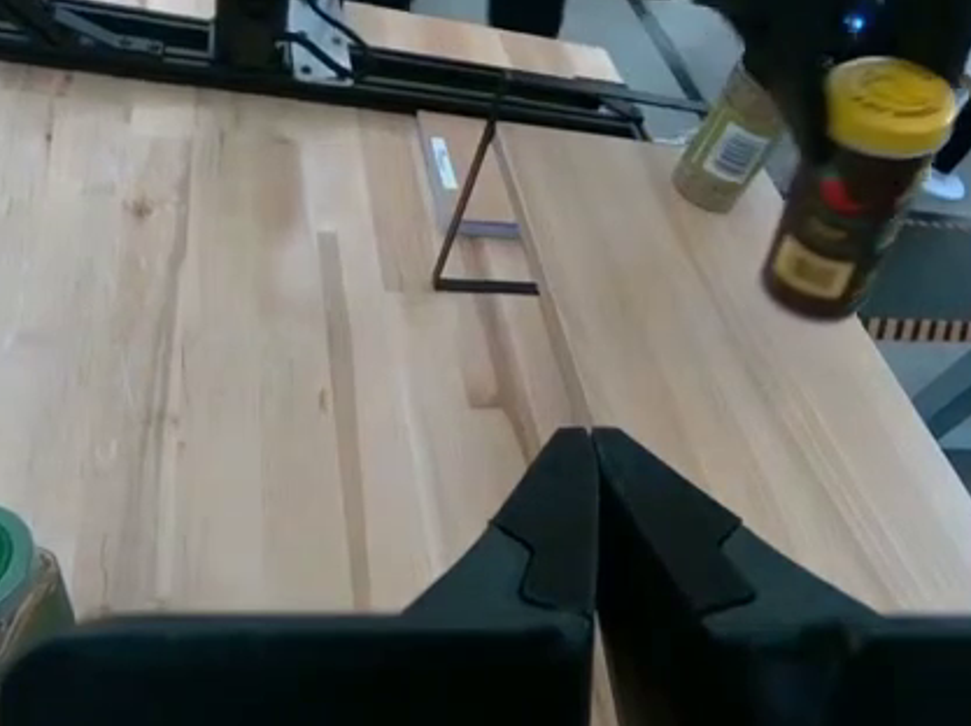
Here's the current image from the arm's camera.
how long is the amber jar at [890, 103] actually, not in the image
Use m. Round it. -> 0.11
